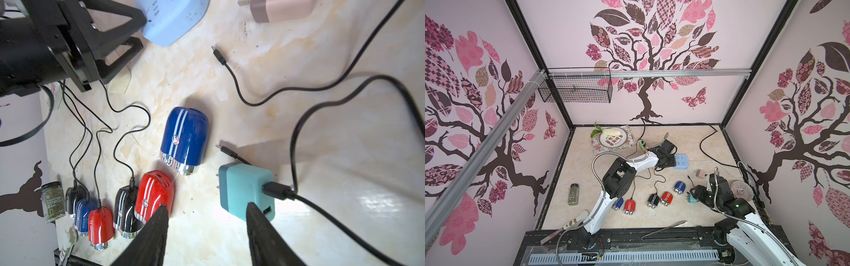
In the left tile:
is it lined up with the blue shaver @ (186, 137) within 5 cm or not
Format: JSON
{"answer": true}
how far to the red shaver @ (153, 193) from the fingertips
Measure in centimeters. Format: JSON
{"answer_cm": 12.8}
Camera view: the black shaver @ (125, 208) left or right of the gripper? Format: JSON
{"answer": "left"}
